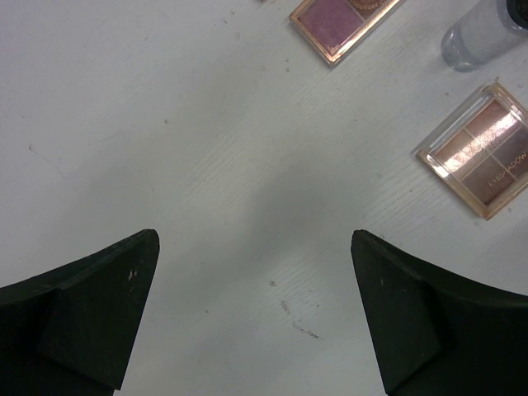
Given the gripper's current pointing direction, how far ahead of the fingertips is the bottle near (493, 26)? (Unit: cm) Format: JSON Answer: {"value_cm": 9.1}
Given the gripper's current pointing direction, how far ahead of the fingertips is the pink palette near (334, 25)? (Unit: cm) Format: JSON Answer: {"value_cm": 15.4}
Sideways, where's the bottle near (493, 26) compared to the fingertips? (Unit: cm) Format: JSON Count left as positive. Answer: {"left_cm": -12.3}
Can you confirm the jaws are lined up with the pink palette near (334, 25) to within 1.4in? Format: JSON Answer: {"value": false}
